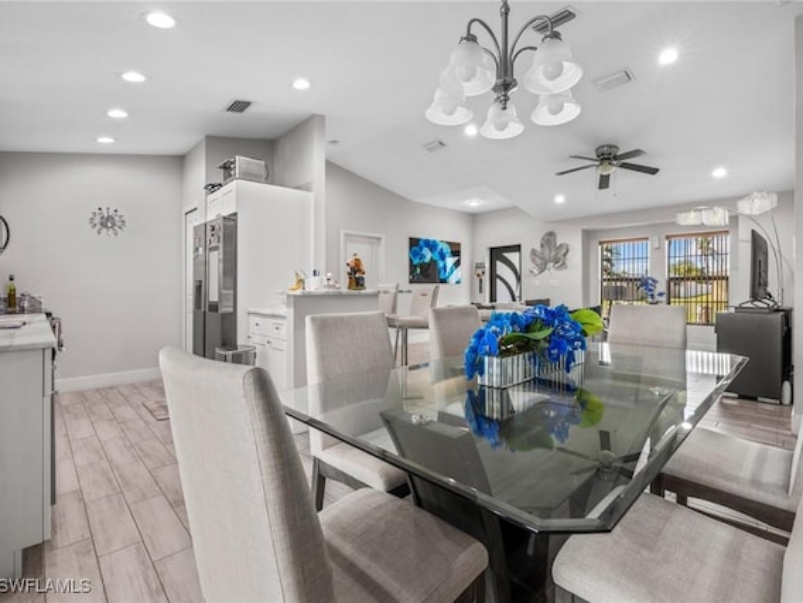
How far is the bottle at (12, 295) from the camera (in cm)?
368.2
